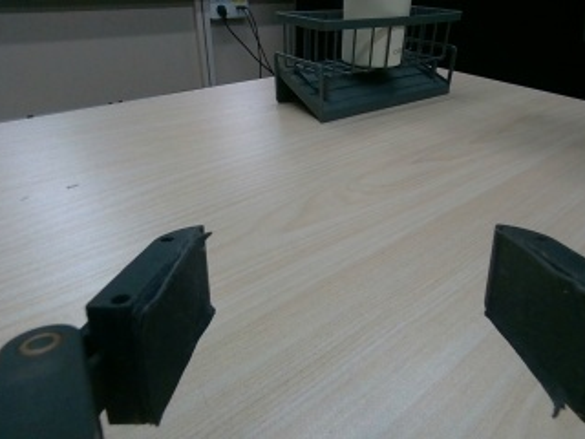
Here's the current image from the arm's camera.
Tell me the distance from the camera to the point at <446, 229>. 273 mm
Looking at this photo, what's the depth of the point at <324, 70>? 441 mm
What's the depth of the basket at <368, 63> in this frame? 499 mm
